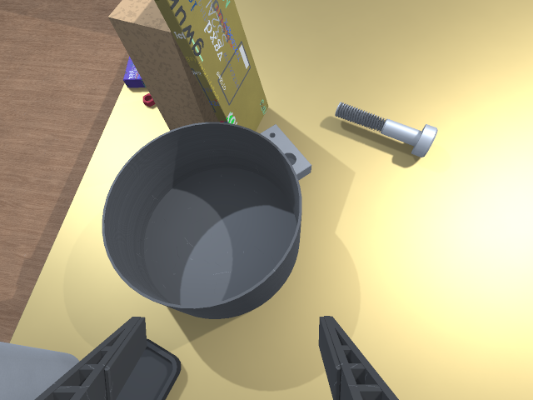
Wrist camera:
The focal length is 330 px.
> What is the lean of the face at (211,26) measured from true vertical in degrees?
11
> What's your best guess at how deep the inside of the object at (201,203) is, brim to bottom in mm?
72
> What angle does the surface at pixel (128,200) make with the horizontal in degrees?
90
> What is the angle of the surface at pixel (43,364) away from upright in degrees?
5
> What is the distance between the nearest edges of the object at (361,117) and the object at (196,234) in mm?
94
